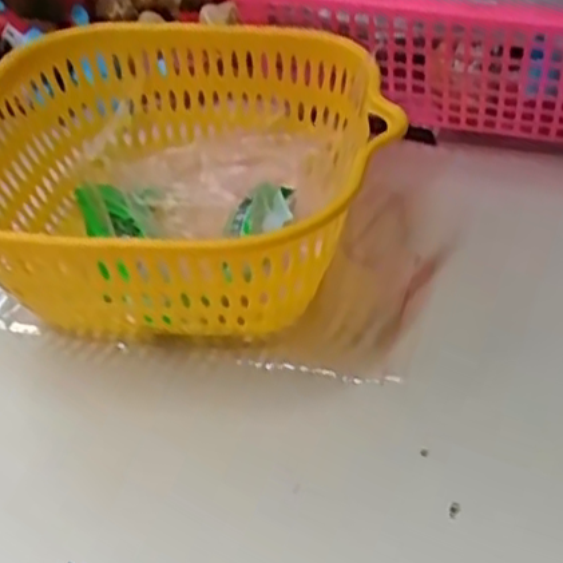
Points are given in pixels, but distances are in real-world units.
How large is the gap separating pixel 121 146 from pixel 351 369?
20.9 cm

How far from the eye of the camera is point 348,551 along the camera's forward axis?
12.94 inches

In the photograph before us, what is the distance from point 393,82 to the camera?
485 millimetres

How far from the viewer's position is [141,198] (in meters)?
0.46

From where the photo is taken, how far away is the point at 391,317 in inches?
16.01

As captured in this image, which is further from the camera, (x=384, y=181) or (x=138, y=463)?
(x=384, y=181)

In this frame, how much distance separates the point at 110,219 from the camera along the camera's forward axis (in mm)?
447

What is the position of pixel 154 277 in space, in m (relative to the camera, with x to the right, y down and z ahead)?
(-0.051, -0.001, 0.345)

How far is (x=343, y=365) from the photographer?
1.248 ft

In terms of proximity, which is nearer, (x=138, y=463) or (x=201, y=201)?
(x=138, y=463)

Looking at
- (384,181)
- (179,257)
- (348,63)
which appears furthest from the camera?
(384,181)

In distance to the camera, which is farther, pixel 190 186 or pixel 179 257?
pixel 190 186

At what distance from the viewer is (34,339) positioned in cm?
41.0

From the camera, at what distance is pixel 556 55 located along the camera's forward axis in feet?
1.43

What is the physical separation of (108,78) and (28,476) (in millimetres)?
242

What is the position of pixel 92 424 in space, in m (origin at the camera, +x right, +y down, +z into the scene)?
(-0.080, 0.061, 0.358)

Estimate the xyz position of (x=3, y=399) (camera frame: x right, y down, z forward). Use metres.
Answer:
(-0.123, 0.053, 0.380)

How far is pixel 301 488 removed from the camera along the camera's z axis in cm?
33.9

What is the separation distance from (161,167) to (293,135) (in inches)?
2.98

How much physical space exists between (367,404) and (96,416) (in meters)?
0.12

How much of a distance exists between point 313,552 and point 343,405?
68 millimetres

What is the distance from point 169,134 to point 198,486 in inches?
9.28

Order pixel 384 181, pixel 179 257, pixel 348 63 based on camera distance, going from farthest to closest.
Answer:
pixel 384 181, pixel 348 63, pixel 179 257
